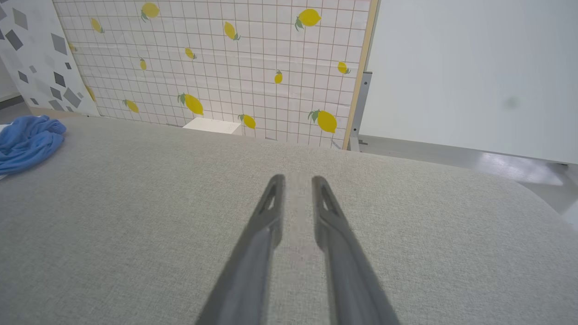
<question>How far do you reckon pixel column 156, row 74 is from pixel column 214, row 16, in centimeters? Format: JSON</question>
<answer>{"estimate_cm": 37.4}</answer>
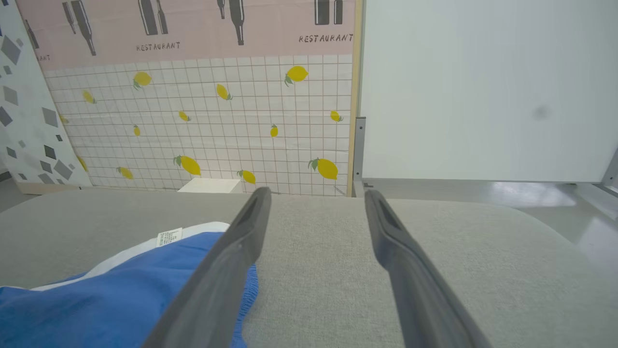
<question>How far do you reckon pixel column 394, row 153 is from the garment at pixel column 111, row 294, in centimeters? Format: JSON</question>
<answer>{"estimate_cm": 103.8}</answer>
